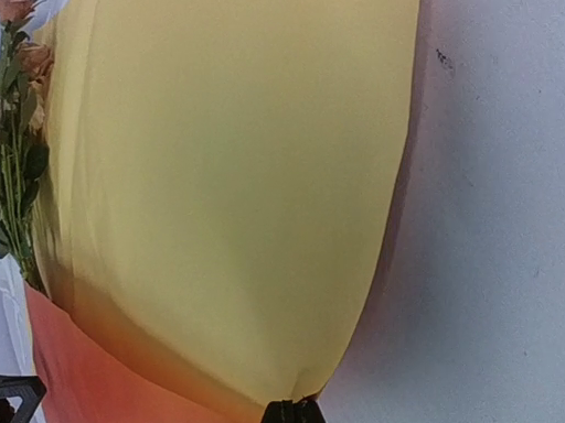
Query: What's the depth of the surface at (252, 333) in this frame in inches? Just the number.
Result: 4.9
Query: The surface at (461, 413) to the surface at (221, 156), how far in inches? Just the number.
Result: 4.3
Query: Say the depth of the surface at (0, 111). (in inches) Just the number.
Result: 12.6
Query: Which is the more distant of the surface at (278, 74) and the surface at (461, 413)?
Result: surface at (278, 74)
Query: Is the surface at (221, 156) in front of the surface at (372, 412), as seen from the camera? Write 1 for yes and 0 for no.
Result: 0
